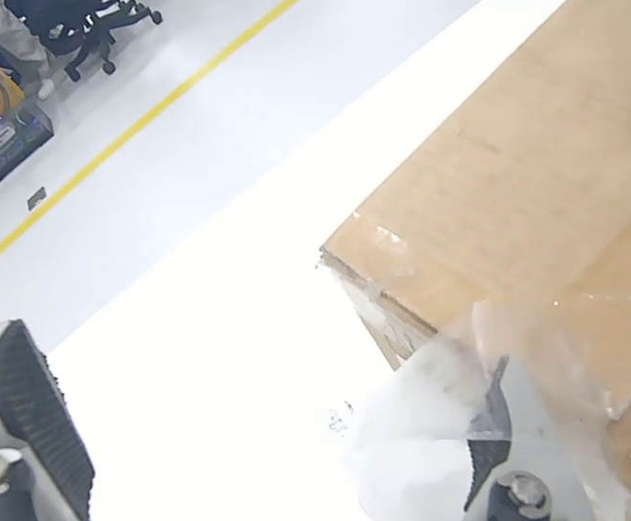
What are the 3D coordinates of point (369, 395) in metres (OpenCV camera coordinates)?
(0.039, 0.096, 0.320)

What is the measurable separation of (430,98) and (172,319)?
13.06 inches

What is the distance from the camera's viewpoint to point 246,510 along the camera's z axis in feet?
0.98

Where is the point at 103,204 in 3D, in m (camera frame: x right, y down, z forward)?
(-0.895, -0.244, 1.895)

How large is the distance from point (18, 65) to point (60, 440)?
3366 millimetres

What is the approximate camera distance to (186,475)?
331 mm

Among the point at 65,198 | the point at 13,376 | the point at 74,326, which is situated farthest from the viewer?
the point at 65,198

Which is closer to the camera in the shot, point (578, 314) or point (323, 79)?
point (578, 314)

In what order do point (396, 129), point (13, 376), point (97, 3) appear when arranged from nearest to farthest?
point (13, 376) < point (396, 129) < point (97, 3)

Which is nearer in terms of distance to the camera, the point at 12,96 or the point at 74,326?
the point at 74,326

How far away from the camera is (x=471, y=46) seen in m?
0.50

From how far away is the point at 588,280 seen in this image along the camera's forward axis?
149 mm

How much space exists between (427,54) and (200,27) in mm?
2298

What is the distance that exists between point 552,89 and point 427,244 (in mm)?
84

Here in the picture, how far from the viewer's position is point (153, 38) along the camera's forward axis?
2.68 meters

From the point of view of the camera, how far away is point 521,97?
0.21 meters

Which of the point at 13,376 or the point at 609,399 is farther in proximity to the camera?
the point at 609,399

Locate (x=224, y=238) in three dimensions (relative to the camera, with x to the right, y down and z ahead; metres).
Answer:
(-0.095, -0.023, 0.476)

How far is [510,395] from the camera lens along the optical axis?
0.10 m

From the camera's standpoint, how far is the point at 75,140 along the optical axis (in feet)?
7.79

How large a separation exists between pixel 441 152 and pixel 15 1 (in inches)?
124.30

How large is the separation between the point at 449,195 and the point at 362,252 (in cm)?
4.0

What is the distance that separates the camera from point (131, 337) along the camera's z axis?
44.5cm
